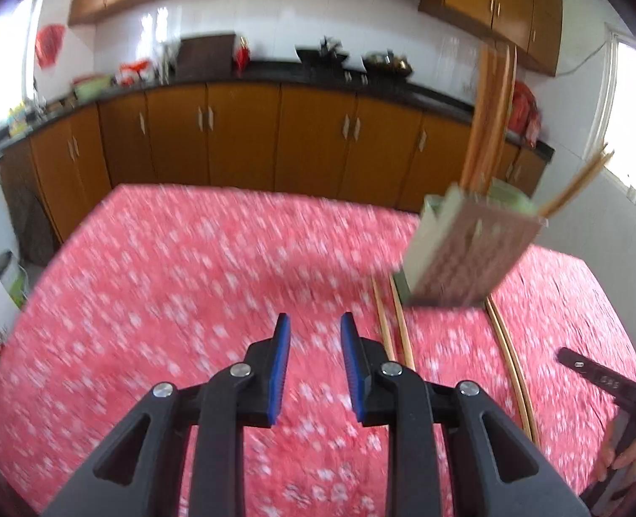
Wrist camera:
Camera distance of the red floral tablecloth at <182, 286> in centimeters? approx. 25.0 centimeters
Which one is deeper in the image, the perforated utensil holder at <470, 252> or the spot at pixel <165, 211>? the spot at pixel <165, 211>
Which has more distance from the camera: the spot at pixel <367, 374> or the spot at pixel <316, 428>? the spot at pixel <316, 428>
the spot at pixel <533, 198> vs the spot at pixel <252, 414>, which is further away the spot at pixel <533, 198>
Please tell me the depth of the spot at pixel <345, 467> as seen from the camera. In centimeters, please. approx. 14.7 centimeters
